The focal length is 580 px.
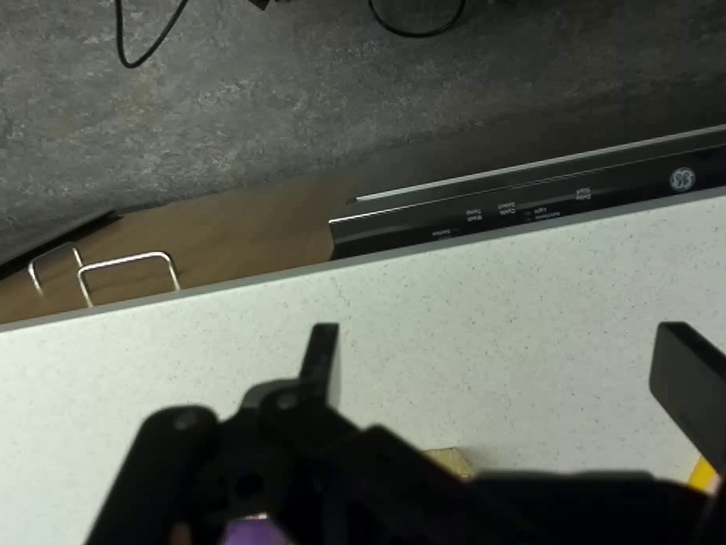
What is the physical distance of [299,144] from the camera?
133.5 cm

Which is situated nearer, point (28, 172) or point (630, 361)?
point (630, 361)

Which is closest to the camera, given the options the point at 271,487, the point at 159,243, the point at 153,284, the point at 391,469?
the point at 391,469

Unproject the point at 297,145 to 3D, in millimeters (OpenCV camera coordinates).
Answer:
(-150, -292, 1336)

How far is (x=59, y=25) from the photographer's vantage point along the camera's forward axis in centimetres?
130.4

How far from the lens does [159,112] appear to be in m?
1.344

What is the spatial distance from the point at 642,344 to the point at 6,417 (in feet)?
1.950

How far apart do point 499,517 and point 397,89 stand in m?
1.274

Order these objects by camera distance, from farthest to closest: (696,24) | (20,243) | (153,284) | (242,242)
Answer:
(696,24), (20,243), (242,242), (153,284)

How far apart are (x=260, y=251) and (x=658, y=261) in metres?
0.411

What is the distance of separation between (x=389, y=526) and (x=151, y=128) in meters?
1.416

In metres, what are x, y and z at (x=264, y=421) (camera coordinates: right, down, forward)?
(-0.019, 0.028, 0.111)

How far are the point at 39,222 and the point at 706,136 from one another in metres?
1.452

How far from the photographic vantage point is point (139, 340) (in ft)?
1.760

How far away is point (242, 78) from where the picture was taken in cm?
130.2

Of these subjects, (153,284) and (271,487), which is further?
(153,284)

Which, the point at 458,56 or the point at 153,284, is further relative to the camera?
the point at 458,56

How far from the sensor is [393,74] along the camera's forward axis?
1.263m

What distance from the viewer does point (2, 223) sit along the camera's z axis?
1461 mm

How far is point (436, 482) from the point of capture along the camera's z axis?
8.6 centimetres

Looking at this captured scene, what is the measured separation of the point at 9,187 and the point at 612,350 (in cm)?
144.6

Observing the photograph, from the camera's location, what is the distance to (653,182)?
19.12 inches

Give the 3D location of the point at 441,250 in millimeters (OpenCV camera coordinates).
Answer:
(66, -18, 487)
